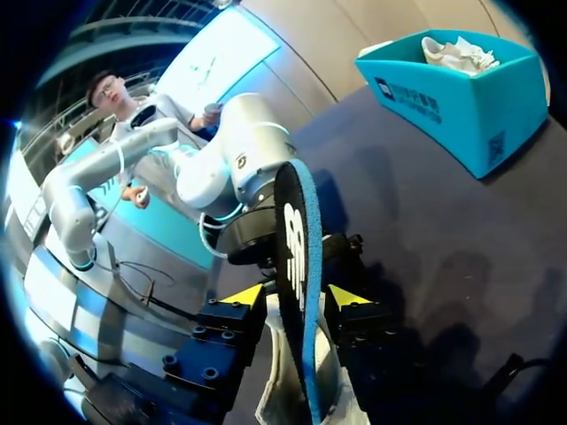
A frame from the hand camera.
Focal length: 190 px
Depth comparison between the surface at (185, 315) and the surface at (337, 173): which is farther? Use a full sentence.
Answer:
Of the surface at (185, 315) and the surface at (337, 173), the more remote from the camera is the surface at (185, 315).
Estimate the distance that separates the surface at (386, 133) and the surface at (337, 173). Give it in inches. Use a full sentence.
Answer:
Measured in 3D, the distance from the surface at (386, 133) to the surface at (337, 173) is 5.5 inches.
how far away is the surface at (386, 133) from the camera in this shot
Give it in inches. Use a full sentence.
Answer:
Seen from the camera, the surface at (386, 133) lies at a depth of 12.8 inches.
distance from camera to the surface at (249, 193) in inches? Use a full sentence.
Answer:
Seen from the camera, the surface at (249, 193) lies at a depth of 8.4 inches.
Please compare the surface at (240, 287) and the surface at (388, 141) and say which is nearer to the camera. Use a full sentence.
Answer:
From the camera's viewpoint, the closer of the surface at (240, 287) and the surface at (388, 141) is the surface at (388, 141).
